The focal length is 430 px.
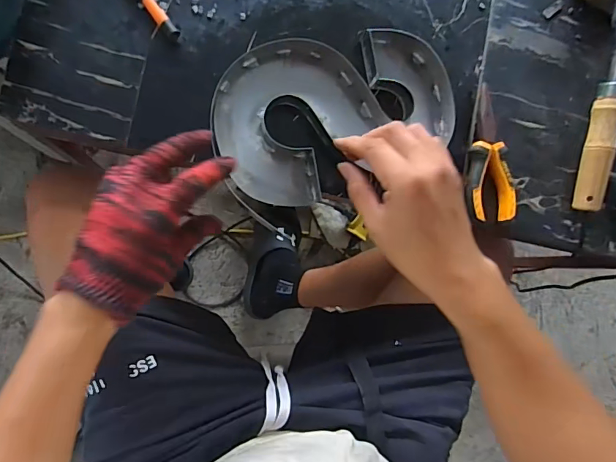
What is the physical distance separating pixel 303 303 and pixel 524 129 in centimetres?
50.2

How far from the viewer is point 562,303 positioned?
1.21 m

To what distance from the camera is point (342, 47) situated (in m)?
0.48

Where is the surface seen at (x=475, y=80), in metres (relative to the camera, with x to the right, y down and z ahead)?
(0.191, -0.175, 0.521)

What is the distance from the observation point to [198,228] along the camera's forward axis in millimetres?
378

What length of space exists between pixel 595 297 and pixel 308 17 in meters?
1.17

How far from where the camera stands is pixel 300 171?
465 millimetres

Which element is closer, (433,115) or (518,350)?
(518,350)

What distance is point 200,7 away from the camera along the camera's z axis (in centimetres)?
45.3

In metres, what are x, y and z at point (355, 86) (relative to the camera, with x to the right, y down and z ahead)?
(0.049, -0.159, 0.484)

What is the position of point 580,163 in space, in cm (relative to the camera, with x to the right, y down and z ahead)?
(30.7, -7.7, 52.2)

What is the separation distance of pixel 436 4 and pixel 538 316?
973 millimetres

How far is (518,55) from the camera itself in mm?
529

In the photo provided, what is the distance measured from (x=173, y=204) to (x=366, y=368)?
0.33 meters

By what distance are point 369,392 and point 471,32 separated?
1.427ft

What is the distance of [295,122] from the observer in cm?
46.8

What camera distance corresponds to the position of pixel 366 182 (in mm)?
372

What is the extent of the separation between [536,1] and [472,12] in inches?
3.33

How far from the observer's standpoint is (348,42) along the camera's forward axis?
48.6 cm

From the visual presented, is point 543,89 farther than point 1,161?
No

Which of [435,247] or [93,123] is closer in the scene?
[435,247]

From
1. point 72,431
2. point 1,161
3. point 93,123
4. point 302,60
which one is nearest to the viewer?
point 72,431

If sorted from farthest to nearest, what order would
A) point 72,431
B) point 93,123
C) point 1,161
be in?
point 1,161, point 93,123, point 72,431
